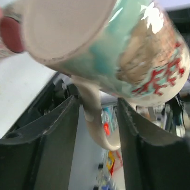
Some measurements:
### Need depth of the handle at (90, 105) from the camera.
approximately 0.137 metres

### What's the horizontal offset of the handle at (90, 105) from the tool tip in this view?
left 0.004 metres

